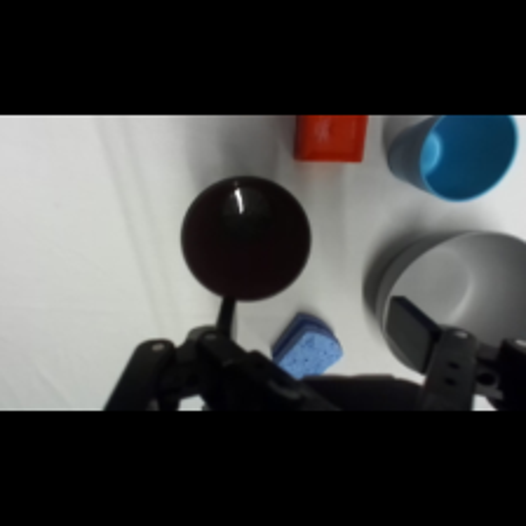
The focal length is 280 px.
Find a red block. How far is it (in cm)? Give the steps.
Pixel: (320, 137)
Opposite edges: (297, 138), (365, 138)
Apparent size = 365 - 297 = 68 px
True size ~ 6.1 cm
Depth = focal length * true size / apparent size = 280 * 6.1 / 68 = 25.1 cm
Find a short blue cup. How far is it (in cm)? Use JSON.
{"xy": [449, 158], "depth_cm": 29.6}
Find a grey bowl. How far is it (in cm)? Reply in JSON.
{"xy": [473, 282], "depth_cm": 35.2}
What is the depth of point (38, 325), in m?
0.366
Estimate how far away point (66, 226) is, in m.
0.325
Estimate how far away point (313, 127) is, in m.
0.251
